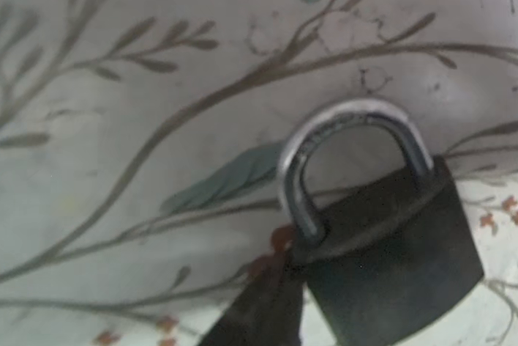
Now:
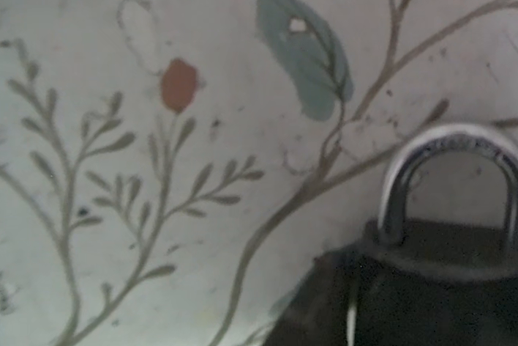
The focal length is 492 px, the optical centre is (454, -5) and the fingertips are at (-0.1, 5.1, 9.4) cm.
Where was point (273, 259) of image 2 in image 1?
[191, 145]
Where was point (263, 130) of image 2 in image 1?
out of view
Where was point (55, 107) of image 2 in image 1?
out of view
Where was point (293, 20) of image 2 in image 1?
out of view
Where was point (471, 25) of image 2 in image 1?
out of view
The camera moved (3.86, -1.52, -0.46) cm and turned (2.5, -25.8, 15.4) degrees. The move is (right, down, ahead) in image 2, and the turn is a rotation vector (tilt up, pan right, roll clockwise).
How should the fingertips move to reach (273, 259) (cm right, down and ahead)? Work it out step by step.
In image 1: (191, 145)
Lens distortion: small
With the camera's turn undone = (191, 145) rotated by (-2.5, 25.8, -15.4) degrees = (476, 183)
Parallax in x = 476 − 273 = 203 px
Pixels from centre = 476 − 454 = 22 px
Depth = (focal length × move right − pixels from centre × move ahead) / parallax = (492 × 3.86 − 22 × (-0.46)) / 203 = (1899.12 − (-10.12)) / 203 = 1909.24 / 203 = 9.4 cm
Right of the camera ≈ -3.4 cm
Down from the camera ≈ 4.7 cm
Offset = (right, down, depth) − fingertips = (-3.4, 4.7, 9.4) − (-0.1, 5.1, 9.4) = (-3.3, -0.4, 0.0) cm
Would closing now pinch that exact spot? maybe
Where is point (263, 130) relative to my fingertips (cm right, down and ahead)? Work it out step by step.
In image 1: out of view, so can't triangulate
Depth ≈ 8.9 cm
Right of the camera ≈ -3.4 cm
Down from the camera ≈ 2.3 cm
Offset = (right, down, depth) − fingertips = (-3.4, 2.3, 8.9) − (-0.1, 5.1, 9.4) = (-3.3, -2.8, -0.5) cm
Would closing now pinch that exact spot? no
